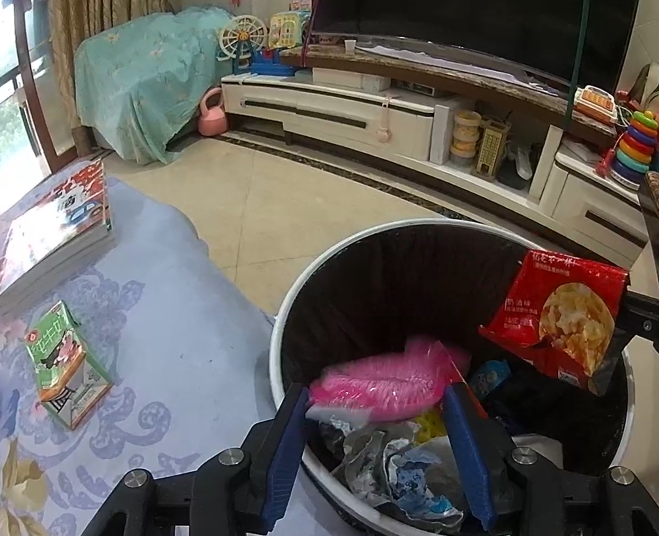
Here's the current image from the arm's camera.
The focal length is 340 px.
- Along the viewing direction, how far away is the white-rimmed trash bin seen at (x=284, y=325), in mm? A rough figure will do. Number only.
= 179
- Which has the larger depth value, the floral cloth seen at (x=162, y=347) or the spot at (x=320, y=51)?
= spot at (x=320, y=51)
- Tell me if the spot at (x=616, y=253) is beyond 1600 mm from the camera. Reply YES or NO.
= NO.
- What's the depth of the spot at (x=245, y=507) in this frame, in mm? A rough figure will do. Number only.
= 60
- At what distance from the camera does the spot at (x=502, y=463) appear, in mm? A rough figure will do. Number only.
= 65
